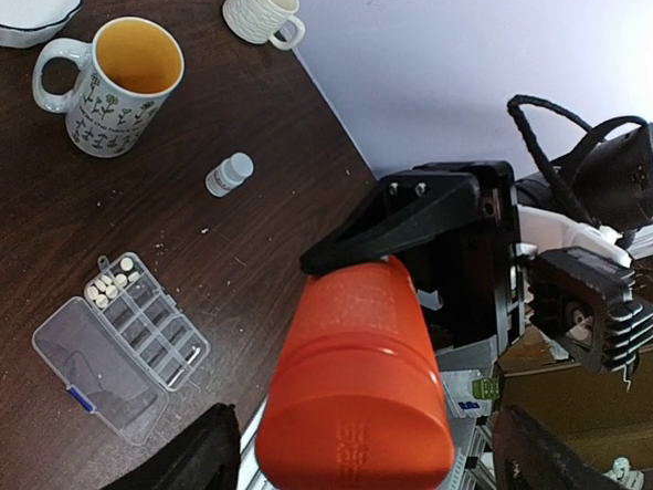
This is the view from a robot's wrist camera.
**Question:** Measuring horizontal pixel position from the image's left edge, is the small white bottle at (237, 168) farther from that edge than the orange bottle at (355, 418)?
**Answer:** no

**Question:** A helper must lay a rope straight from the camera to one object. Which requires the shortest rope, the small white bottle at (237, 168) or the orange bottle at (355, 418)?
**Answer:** the orange bottle

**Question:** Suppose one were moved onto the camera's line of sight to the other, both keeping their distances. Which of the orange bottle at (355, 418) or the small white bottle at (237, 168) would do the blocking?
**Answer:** the orange bottle

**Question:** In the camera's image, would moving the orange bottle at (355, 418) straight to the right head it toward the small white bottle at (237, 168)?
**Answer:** no

